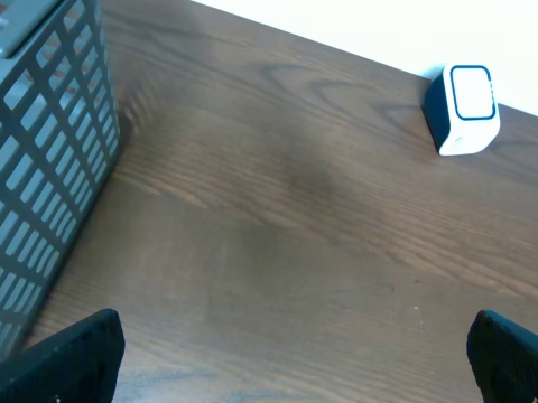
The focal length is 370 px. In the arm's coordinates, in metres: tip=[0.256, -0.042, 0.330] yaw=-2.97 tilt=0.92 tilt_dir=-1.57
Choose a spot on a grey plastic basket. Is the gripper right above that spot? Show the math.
Grey plastic basket: at (25, 122)
Spot straight below the gripper: (223, 362)
Gap right in the picture ≈ -0.152 m
Gap up in the picture ≈ 0.138 m
Picture right, in the arm's axes = (cos(yaw), sin(yaw)) = (cos(-2.97), sin(-2.97)) = (-0.985, -0.171)
Picture up, in the arm's axes = (-sin(yaw), cos(yaw)) = (0.171, -0.985)
Move = gap right × picture right + gap up × picture up = -0.152 × (-0.985, -0.171) + 0.138 × (0.171, -0.985) = (0.173, -0.110) m
Target = tip + move = (0.256, -0.042) + (0.173, -0.110) = (0.429, -0.152) m
Distance to move = √(0.173² + (-0.110)²) = 0.205 m
Lined up (within 0.02 m)? 0.205 ≥ 0.02, so no
